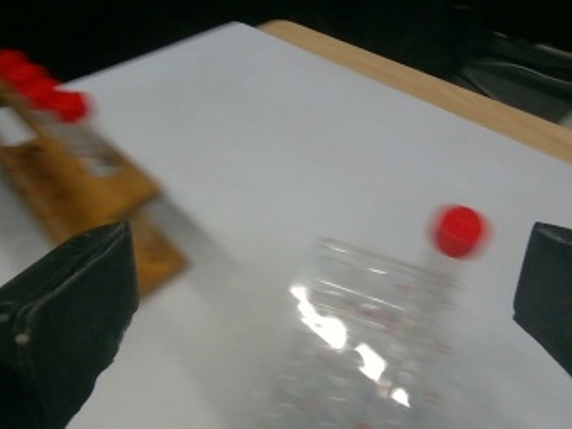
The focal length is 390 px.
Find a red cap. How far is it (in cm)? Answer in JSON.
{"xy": [460, 226], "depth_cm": 15.5}
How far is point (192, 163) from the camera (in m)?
0.39
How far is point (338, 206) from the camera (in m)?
0.34
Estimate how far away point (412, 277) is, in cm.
20.5
